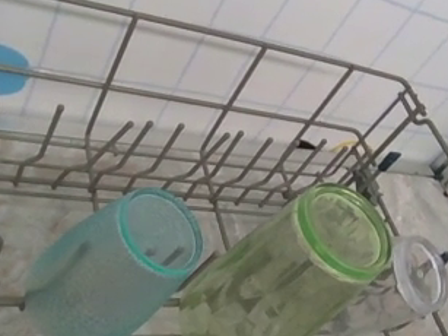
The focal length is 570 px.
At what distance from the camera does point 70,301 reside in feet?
1.04

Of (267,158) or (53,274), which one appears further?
(267,158)

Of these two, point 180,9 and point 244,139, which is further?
point 244,139

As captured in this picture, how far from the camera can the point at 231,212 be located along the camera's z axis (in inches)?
21.96

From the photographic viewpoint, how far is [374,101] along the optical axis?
0.70m

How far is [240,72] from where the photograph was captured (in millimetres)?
596

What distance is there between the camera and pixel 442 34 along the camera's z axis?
64.3cm

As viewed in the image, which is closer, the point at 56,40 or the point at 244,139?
the point at 56,40

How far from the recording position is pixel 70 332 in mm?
326

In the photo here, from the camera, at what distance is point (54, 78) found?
1.703 feet

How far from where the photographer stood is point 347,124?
2.357ft

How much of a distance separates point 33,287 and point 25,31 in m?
0.25

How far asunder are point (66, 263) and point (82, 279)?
0.053 feet

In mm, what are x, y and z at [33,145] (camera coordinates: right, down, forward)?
(-173, -20, 508)

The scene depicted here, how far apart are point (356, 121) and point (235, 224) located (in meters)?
0.25

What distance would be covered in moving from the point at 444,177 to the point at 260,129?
313 mm

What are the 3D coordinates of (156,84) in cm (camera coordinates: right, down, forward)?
(-6.8, -8.3, 57.4)
